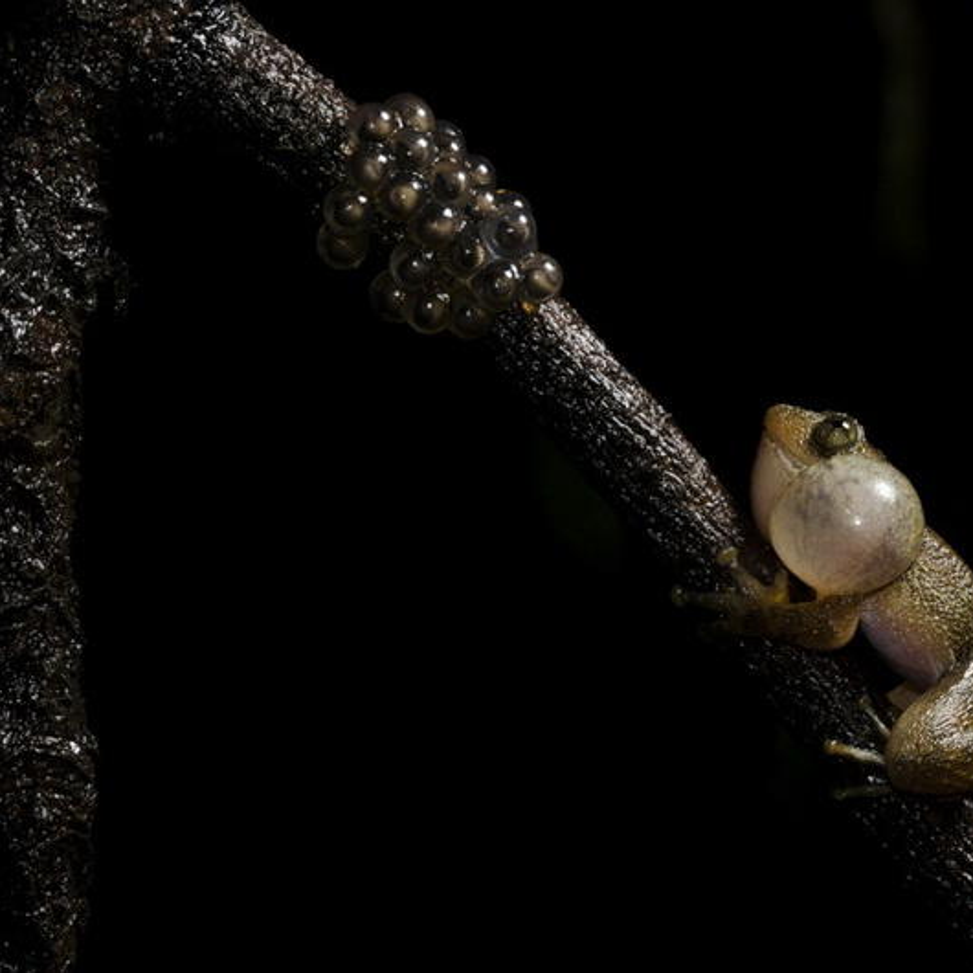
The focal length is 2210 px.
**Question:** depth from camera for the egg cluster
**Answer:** 126 mm

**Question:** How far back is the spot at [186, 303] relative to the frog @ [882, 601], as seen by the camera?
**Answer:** 31 mm

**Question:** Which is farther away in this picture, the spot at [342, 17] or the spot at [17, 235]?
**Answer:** The spot at [342, 17]

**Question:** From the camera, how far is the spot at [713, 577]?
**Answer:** 132 mm

